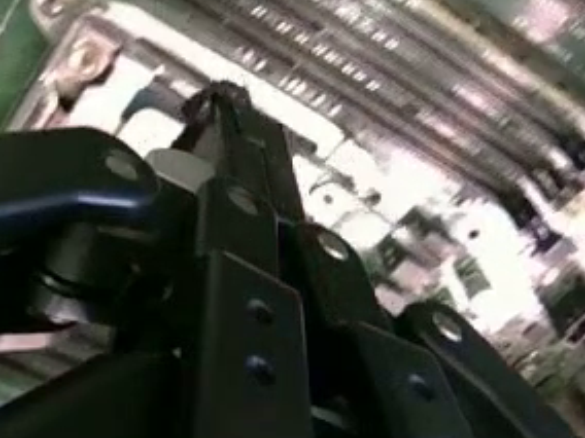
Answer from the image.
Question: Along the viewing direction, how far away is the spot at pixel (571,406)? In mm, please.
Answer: 259 millimetres

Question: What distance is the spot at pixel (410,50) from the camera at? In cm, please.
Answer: 19.5 centimetres

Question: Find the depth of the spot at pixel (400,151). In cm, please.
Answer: 21.2 centimetres

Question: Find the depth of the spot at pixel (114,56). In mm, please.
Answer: 183 millimetres

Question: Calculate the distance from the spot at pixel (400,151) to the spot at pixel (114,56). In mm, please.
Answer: 76 millimetres

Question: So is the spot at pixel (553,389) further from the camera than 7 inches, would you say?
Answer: Yes

